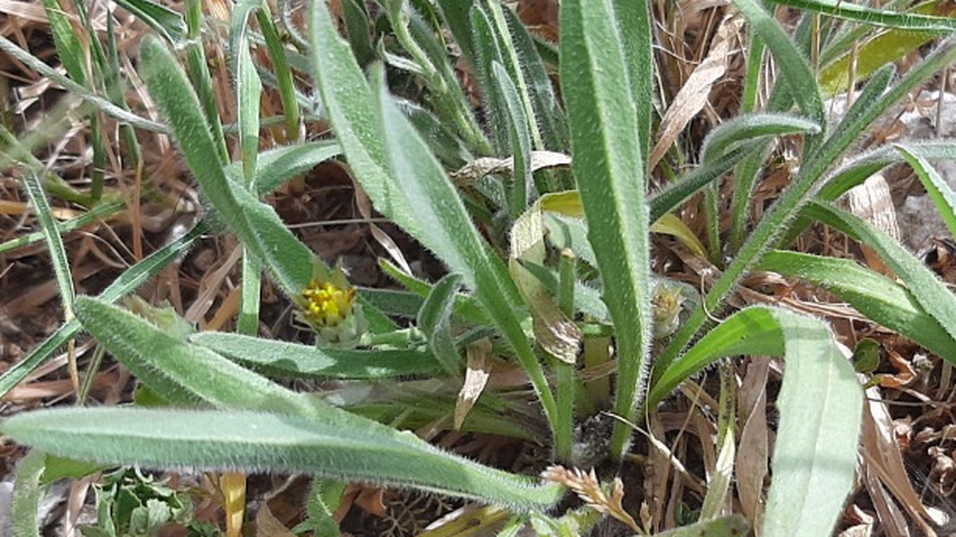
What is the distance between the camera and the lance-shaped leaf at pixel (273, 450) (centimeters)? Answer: 23.8 centimetres
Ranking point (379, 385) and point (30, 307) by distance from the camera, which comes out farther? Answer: point (30, 307)
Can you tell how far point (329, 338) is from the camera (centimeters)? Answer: 28.7 centimetres
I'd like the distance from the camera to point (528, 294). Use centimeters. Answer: 28.2 centimetres
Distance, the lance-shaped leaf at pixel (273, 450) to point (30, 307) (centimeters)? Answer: 13.3 centimetres
